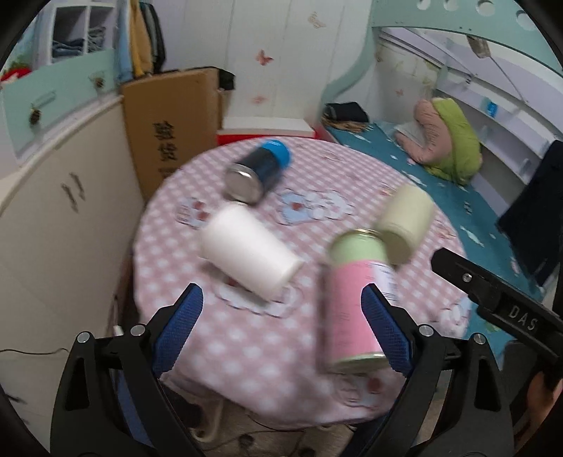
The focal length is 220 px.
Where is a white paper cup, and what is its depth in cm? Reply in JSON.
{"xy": [235, 242], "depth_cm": 19.0}
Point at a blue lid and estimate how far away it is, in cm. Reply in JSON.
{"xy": [280, 151], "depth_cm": 32.7}
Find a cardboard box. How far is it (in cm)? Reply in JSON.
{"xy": [171, 110], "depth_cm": 78.4}
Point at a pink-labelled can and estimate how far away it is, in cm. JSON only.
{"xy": [358, 256], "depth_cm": 18.8}
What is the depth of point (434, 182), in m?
1.11
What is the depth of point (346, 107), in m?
1.39
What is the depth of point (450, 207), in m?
0.94
